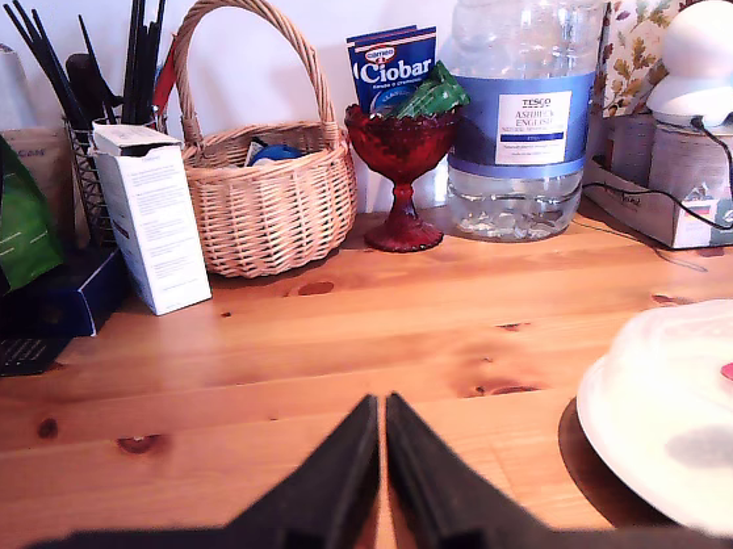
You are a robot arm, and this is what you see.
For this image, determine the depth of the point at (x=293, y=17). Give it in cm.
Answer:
Estimated at 68.6 cm.
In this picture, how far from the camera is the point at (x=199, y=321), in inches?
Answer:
22.2 in, roughly.
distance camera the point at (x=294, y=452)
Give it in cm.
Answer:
Roughly 37.8 cm.
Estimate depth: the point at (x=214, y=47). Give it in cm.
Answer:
Close to 68.4 cm.
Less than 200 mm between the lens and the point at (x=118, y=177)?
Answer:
Nope.
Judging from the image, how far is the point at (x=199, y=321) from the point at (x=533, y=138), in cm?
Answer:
Roughly 38.1 cm.
